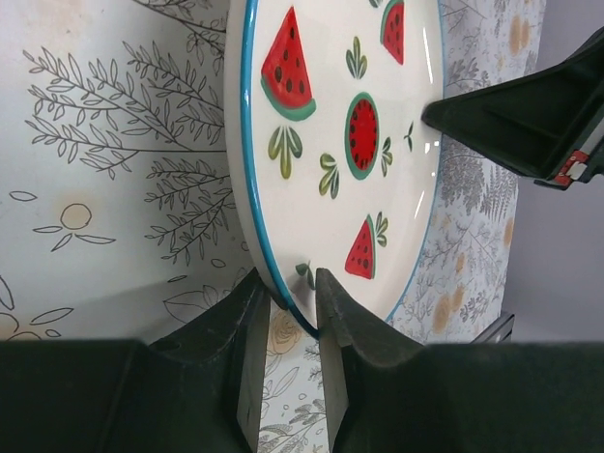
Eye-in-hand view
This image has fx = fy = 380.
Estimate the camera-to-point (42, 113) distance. About 10.2 cm
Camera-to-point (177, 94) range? About 13.1 cm
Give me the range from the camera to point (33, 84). About 10.0 cm
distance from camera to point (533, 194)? About 53.2 cm
